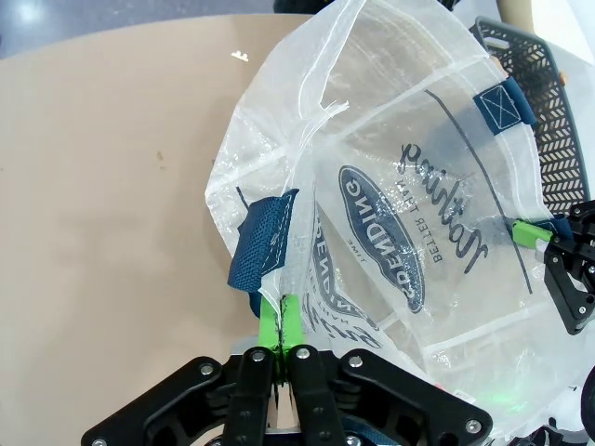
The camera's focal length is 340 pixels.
Measured across, the round dark blue logo at pixel (381, 237) comes to forty-three millimetres.
The estimated depth of the blue strap at pixel (262, 243) from the camera is one hundred thirty-seven millimetres.
Going straight from the blue strap at pixel (262, 243) to the round dark blue logo at pixel (381, 237) covers one hundred ninety-one millimetres.
